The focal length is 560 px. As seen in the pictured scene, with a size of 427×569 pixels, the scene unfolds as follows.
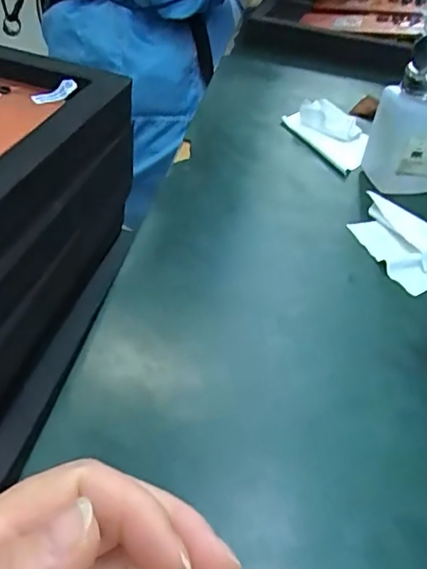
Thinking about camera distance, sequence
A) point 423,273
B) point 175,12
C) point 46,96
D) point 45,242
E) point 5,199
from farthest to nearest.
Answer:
1. point 175,12
2. point 423,273
3. point 46,96
4. point 45,242
5. point 5,199

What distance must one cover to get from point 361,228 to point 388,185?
0.067 metres

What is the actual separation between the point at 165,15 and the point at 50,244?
0.621m

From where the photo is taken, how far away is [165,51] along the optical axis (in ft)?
2.763

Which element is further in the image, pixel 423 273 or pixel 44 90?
pixel 423 273

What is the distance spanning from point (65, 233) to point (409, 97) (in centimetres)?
31.0

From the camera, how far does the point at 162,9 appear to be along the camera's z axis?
788mm

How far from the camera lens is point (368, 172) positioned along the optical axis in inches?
19.98

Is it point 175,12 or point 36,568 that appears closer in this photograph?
point 36,568

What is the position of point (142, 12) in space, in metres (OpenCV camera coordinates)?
(-0.102, -0.392, 0.794)

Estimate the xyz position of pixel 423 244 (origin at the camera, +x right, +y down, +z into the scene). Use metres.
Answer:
(0.158, -0.031, 0.424)

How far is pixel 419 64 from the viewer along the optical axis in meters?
0.437

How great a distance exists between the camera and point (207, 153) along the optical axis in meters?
0.521

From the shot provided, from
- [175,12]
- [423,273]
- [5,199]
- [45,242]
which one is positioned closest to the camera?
[5,199]

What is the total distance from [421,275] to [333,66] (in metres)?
0.450

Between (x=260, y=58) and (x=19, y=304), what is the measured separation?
1.826ft

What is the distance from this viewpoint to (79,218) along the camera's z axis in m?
0.322

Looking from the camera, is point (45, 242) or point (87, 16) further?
point (87, 16)

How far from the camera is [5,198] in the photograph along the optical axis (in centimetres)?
24.5

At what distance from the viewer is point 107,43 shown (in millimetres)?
872

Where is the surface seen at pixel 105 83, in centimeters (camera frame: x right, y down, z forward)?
(-6.6, -12.4, 34.0)

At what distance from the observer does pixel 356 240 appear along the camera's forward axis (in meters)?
0.436
